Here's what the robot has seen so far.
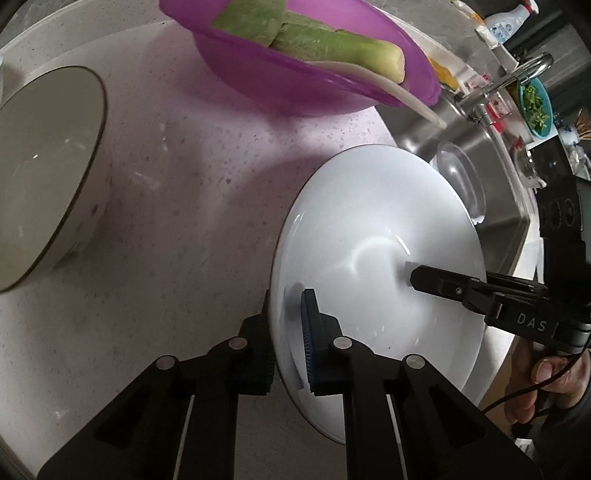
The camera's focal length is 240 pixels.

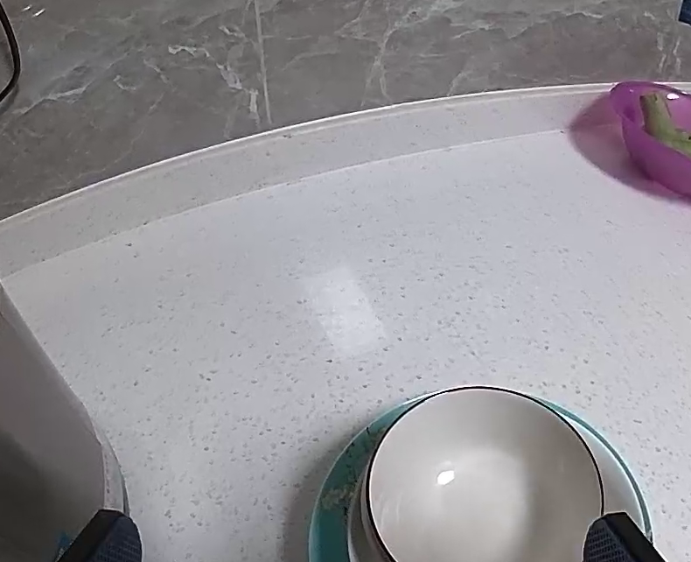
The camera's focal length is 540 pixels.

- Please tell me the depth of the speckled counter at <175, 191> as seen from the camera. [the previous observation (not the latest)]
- The speckled counter at <175, 191> appears at a camera distance of 3.9 inches.
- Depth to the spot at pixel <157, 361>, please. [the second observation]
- The estimated depth of the spot at pixel <157, 361> from the camera is 15.6 inches.
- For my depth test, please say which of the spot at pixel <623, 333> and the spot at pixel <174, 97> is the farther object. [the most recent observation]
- For the spot at pixel <623, 333> versus the spot at pixel <174, 97>, the deeper object is the spot at pixel <174, 97>.
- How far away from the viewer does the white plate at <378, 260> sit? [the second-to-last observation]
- The white plate at <378, 260> appears at a camera distance of 5.6 inches.
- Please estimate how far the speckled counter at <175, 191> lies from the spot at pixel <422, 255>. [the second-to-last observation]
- Straight-line distance, the speckled counter at <175, 191> to the spot at pixel <422, 255>: 6.4 inches.
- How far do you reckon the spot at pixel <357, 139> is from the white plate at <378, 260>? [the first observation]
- The real-world distance between the spot at pixel <357, 139> and the white plate at <378, 260> is approximately 3.3 inches.
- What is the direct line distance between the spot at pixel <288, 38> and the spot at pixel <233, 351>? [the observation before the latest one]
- The 3D distance between the spot at pixel <288, 38> and the spot at pixel <233, 351> comes to 5.7 inches.
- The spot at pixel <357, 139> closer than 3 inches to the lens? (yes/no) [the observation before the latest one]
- No
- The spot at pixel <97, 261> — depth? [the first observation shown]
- The spot at pixel <97, 261> lies at roughly 3.1 inches from the camera.
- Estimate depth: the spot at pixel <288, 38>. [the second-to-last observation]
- The depth at the spot at pixel <288, 38> is 3.6 inches.
